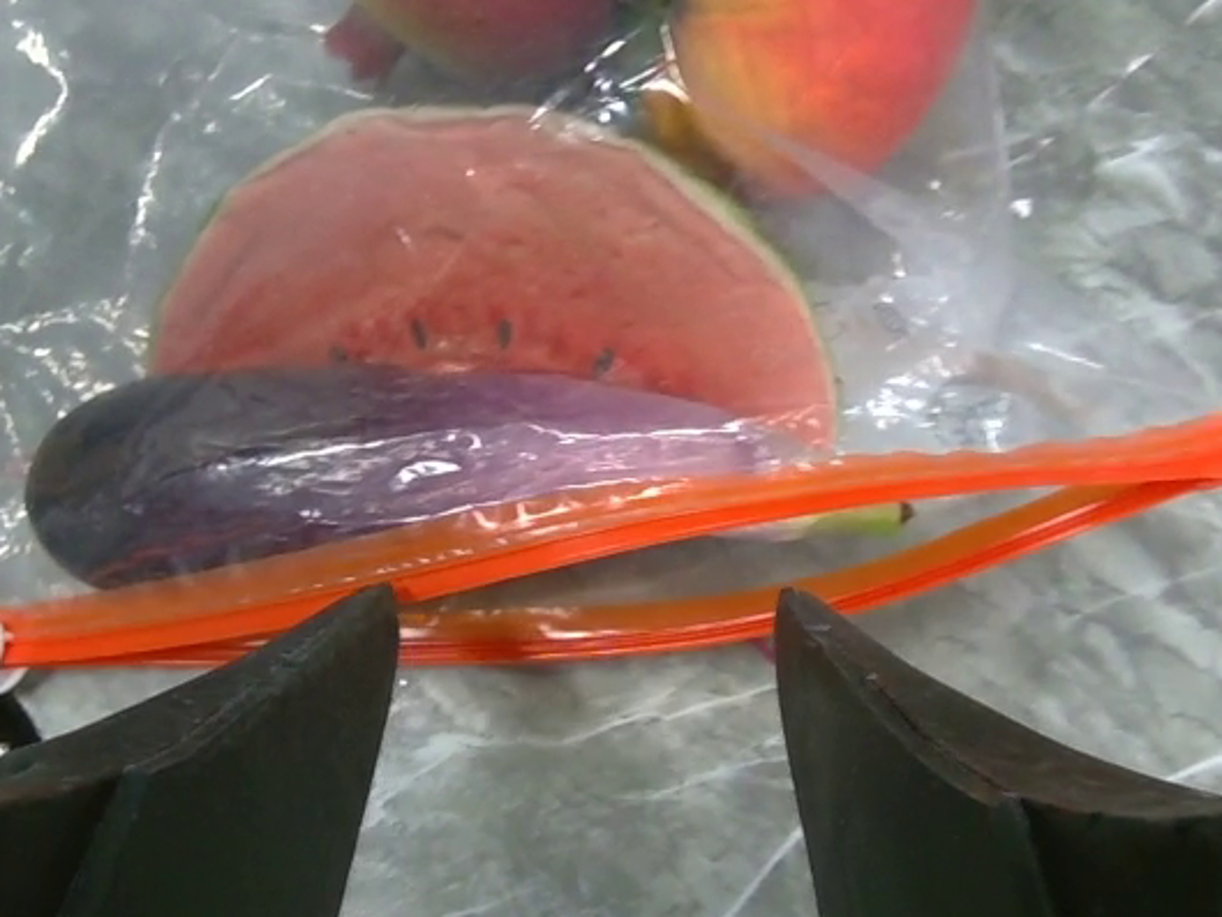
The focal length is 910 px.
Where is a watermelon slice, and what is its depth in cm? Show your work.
Position in the image: (500, 239)
Edges: (208, 226), (798, 290)
Size in the image = √((798 - 208)² + (290 - 226)²) = 593 px
Physical size ≈ 11.7 cm
Distance from the camera = focal length × physical size / size in the image = 910 × 11.7 / 593 = 18.0 cm
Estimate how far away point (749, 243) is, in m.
0.177
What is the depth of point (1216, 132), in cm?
23.7
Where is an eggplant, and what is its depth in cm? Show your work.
Position in the image: (176, 474)
Edges: (27, 500), (631, 390)
Size in the image = √((631 - 27)² + (500 - 390)²) = 614 px
Physical size ≈ 12.0 cm
Distance from the camera = focal length × physical size / size in the image = 910 × 12.0 / 614 = 17.8 cm
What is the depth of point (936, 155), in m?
0.231
